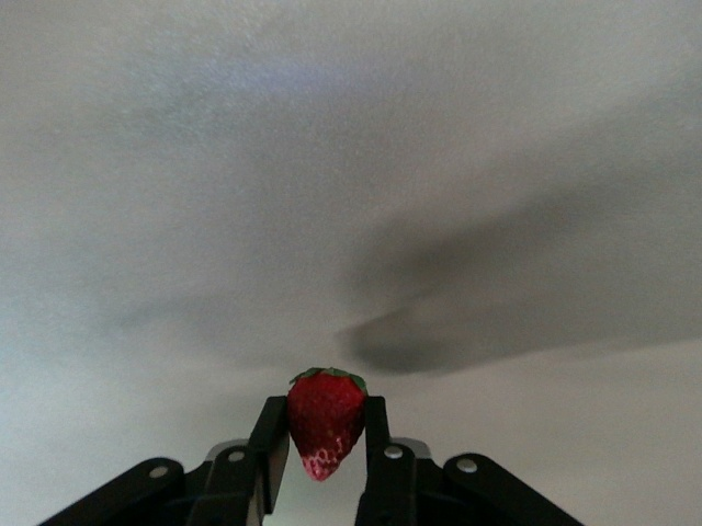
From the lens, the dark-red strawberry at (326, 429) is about 0.144m away.
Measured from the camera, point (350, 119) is 0.125m away.
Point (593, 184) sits 0.122m from the camera.
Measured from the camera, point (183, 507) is 0.104m away.
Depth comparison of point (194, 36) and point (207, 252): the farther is point (207, 252).
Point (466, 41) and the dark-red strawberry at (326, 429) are 0.125m apart.
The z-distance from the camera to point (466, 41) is 0.108m.
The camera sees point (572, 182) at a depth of 0.123m.
